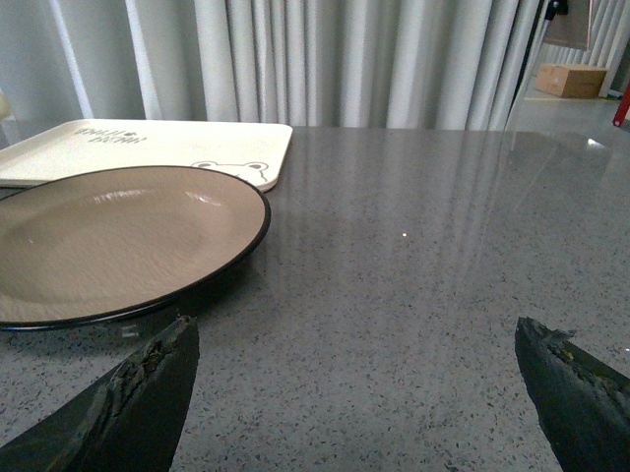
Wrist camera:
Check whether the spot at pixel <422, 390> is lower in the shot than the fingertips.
Yes.
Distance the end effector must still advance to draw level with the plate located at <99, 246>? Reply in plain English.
To be level with the plate located at <99, 246>, the gripper must still advance 19.6 cm.
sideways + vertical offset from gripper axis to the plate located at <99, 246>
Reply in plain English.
To center the plate located at <99, 246> on the tool axis, the gripper moves 18.4 cm left and 9.3 cm down.
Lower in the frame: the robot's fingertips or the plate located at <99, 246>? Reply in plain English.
The robot's fingertips are lower in the frame.
